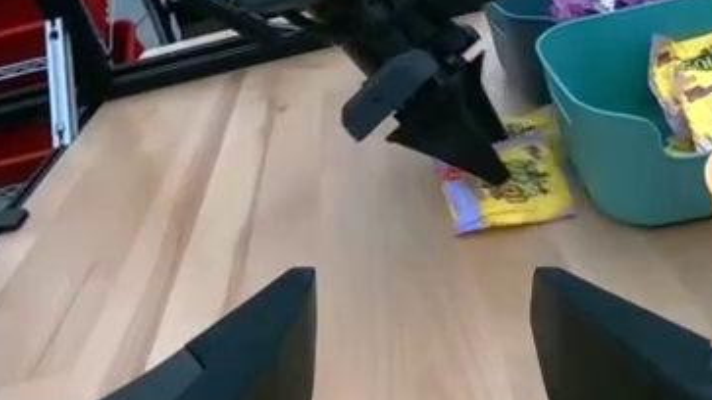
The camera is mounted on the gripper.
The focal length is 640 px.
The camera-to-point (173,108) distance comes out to 688 millimetres.
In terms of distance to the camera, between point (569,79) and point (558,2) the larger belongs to point (558,2).
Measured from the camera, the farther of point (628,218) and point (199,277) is point (199,277).
